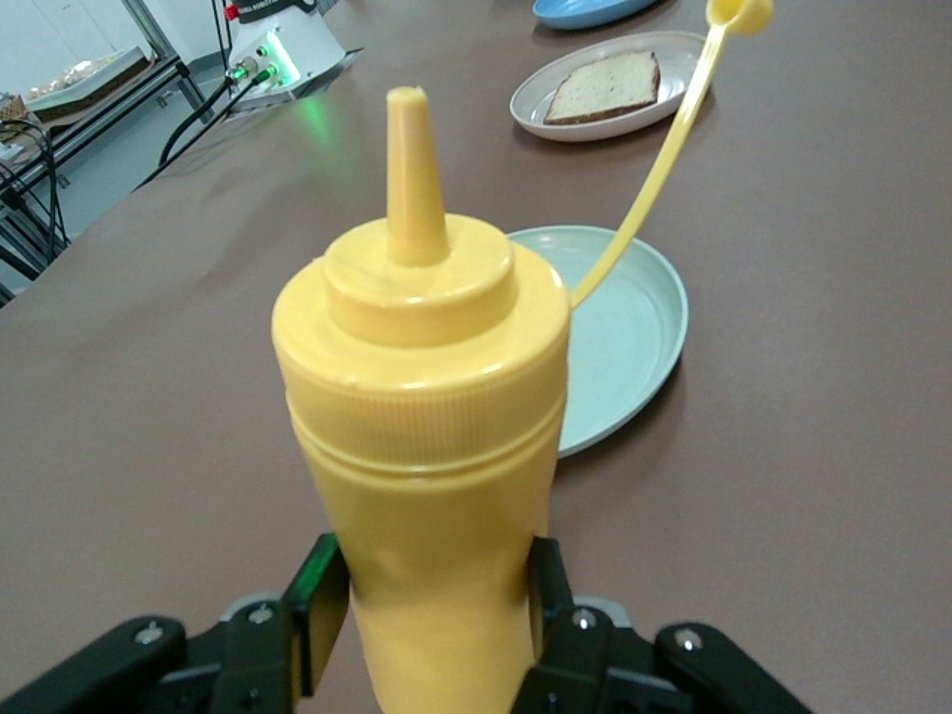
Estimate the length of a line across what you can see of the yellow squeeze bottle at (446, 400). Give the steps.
Actual size ≈ 4.9 cm
Opposite edges: (287, 400), (564, 400)
Size in pixels = 564 - 287 = 277 px
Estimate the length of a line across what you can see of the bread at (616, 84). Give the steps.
Actual size ≈ 10.5 cm
Opposite edges: (552, 101), (660, 74)
Size in pixels = √((660 - 552)² + (101 - 74)²) = 111 px
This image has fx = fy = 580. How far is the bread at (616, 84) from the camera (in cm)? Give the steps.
Distance = focal length · actual size / size in pixels = 580 · 10.5 / 111 = 54.9 cm
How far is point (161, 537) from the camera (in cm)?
34.8
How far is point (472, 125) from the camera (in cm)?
64.3
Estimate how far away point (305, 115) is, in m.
0.872
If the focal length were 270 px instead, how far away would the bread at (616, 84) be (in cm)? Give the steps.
Distance = focal length · actual size / size in pixels = 270 · 10.5 / 111 = 25.5 cm
